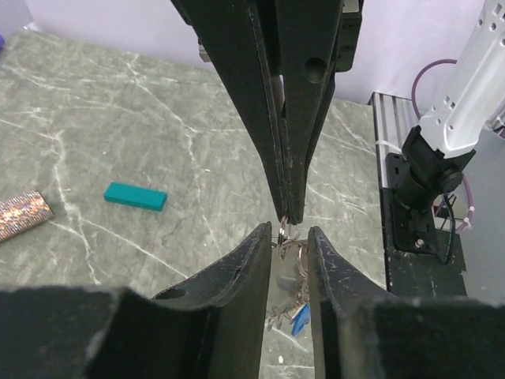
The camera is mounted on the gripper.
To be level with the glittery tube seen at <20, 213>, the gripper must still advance 14.3 centimeters.
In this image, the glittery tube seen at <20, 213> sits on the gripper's left.
